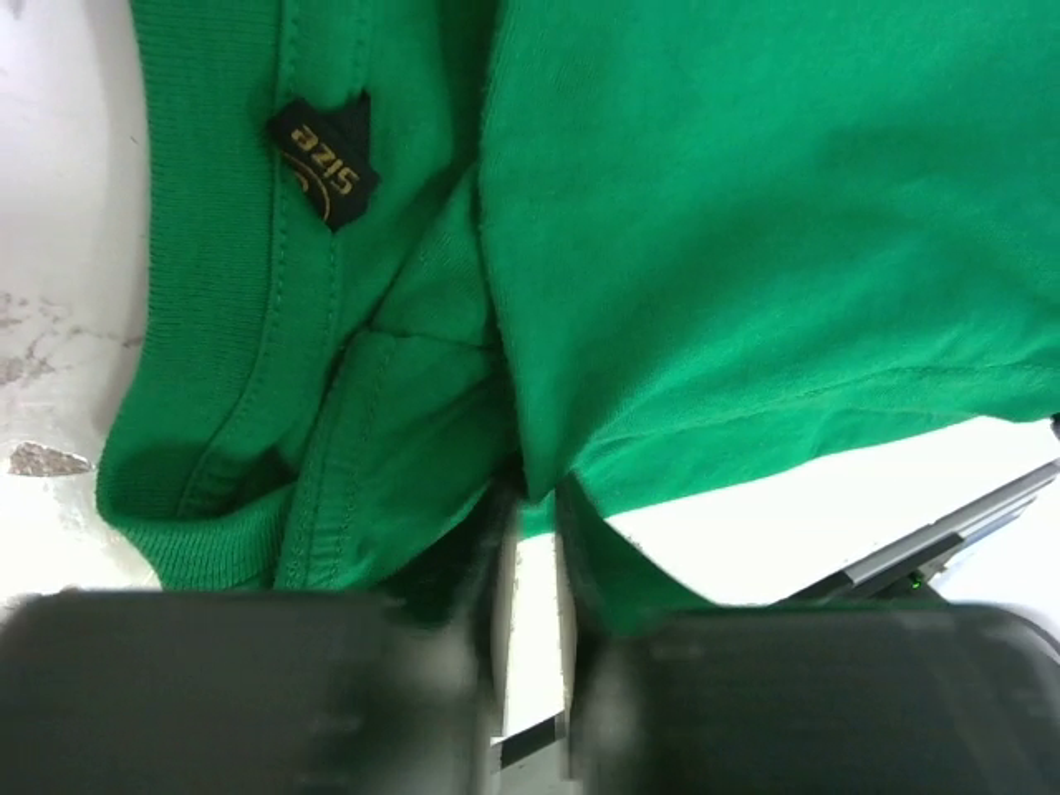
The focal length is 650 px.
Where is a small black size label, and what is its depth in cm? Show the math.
Pixel: (322, 144)
Edge pixels: (312, 106), (368, 198)
Size in the image = sqrt((368 - 312)**2 + (198 - 106)**2) = 108 px
Real size ~ 1.4 cm
Depth = focal length * real size / size in the image = 650 * 1.4 / 108 = 8.4 cm
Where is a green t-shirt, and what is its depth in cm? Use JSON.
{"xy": [679, 249], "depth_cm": 12.3}
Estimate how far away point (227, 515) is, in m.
0.112
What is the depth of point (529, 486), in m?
0.131
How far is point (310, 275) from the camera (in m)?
0.098
